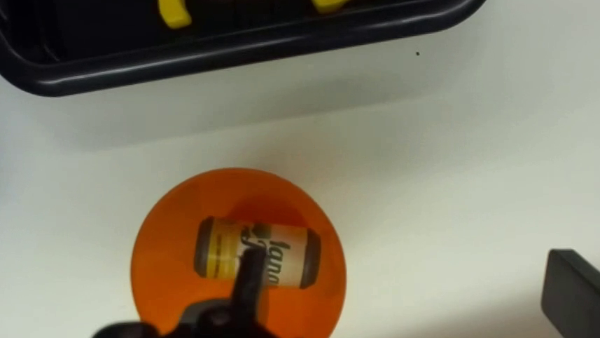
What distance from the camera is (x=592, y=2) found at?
0.246 meters

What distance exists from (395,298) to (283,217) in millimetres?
93

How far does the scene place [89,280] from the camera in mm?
268

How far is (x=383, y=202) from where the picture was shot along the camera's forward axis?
256 millimetres

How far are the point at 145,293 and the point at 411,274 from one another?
13.2 cm

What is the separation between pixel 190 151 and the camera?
26.2 centimetres

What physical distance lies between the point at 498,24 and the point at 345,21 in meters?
0.079

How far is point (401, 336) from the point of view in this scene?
0.846 ft

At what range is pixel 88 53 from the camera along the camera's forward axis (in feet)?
0.857

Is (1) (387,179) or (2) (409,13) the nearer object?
(2) (409,13)

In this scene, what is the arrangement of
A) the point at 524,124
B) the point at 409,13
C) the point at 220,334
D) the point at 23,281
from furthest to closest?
the point at 23,281 > the point at 524,124 > the point at 409,13 > the point at 220,334

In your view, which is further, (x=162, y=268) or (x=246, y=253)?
(x=162, y=268)

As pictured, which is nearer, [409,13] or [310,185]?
[409,13]

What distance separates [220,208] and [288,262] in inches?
1.31

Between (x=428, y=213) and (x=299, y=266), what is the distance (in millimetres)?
92

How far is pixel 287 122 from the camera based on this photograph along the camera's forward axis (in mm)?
258

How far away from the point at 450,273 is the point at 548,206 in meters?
0.058

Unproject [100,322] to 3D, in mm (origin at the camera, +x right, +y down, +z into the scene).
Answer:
(-105, 81, 268)

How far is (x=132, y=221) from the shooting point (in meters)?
0.265

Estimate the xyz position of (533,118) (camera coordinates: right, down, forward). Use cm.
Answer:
(11.3, -2.4, 25.0)

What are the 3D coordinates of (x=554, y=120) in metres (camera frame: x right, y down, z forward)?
(0.123, -0.023, 0.249)

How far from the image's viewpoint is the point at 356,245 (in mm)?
258

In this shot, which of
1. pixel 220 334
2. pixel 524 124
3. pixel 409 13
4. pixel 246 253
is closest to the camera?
pixel 220 334
